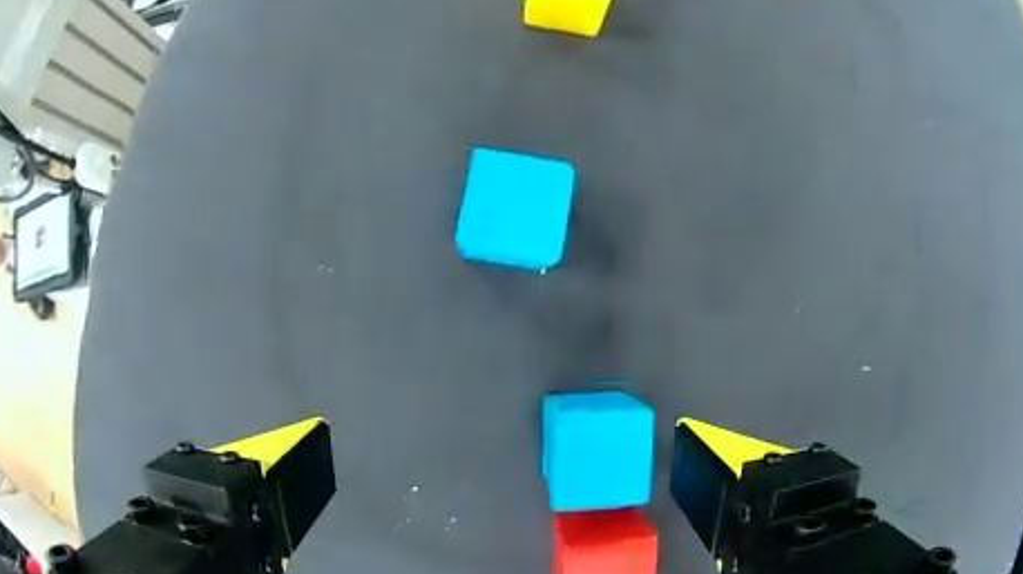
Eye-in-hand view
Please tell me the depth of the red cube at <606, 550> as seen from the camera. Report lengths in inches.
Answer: The red cube at <606, 550> sits about 4.7 in away.
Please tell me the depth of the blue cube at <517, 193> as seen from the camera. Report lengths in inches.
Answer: The blue cube at <517, 193> sits about 5.1 in away.
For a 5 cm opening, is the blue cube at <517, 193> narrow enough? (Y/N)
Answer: Y
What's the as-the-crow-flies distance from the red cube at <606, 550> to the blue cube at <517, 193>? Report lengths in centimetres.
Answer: Close to 10.9 cm.
